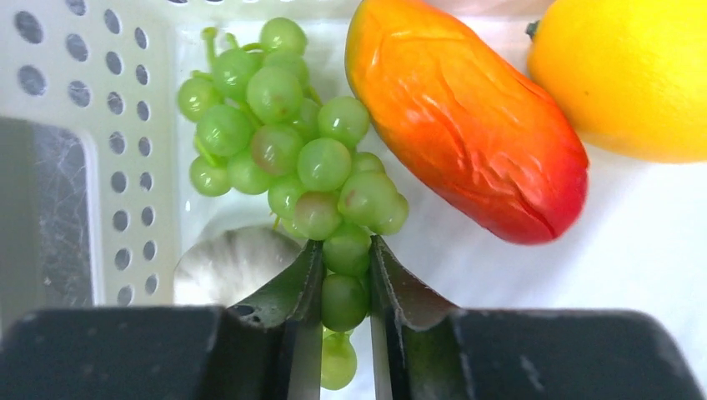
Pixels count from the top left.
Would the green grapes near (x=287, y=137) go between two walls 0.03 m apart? yes
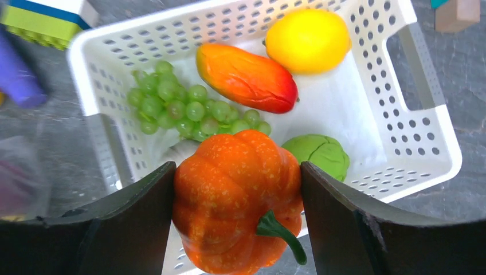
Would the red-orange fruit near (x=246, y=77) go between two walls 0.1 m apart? yes
